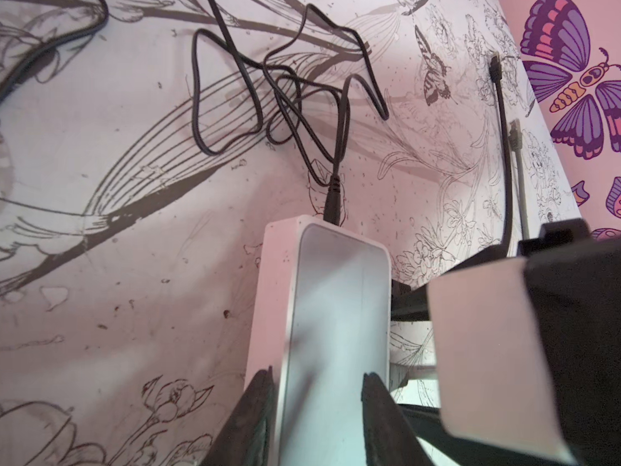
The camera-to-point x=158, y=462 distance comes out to 0.104 m.
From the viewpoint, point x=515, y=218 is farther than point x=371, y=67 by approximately 0.103 m.
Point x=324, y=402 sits 0.105 m from the camera.
